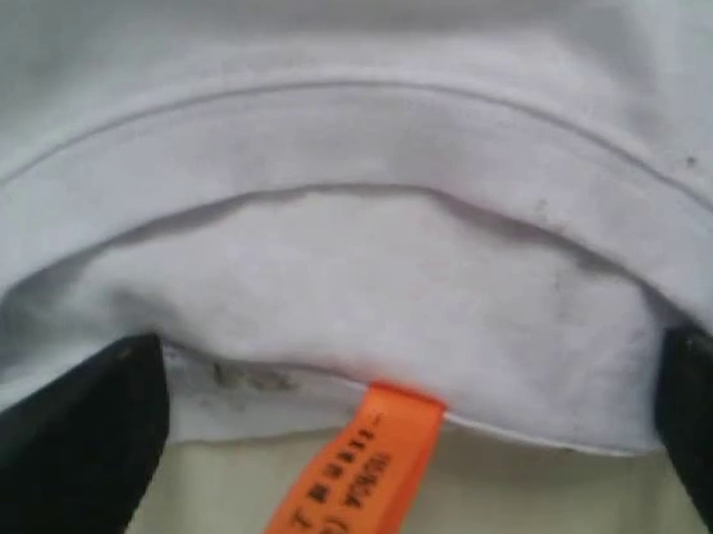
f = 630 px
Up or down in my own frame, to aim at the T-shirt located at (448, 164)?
Camera frame says up.
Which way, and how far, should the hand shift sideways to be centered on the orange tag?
Best guess: 0.2 in to the left.
